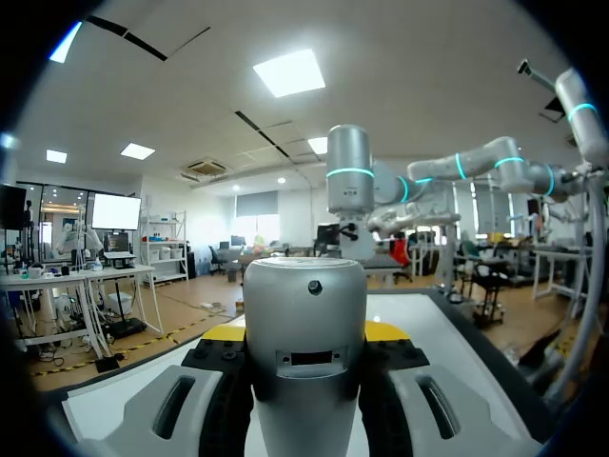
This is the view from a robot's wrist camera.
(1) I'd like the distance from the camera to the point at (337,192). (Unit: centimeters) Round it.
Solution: 37cm.
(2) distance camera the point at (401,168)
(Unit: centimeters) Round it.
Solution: 400cm.
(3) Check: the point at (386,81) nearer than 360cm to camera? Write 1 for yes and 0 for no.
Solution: 1
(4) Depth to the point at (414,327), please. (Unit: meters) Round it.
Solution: 0.42m.
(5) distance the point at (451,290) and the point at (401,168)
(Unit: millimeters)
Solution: 3018mm.
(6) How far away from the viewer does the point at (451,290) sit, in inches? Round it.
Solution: 75in.
